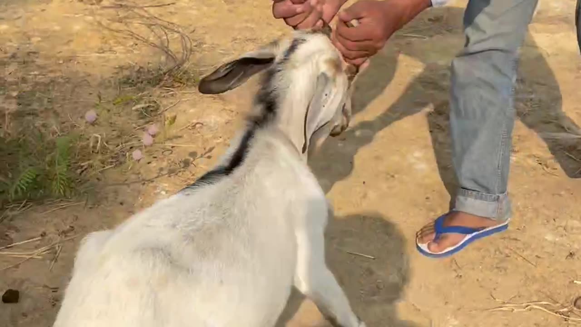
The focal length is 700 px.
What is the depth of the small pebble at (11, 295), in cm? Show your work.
Endpoints: (1, 296), (20, 296)
Real span ≈ 8.1 cm
Apparent span = 20 − 1 = 19 px
Depth = focal length × real span / apparent span = 700 × 8.1 / 19 = 298.4 cm
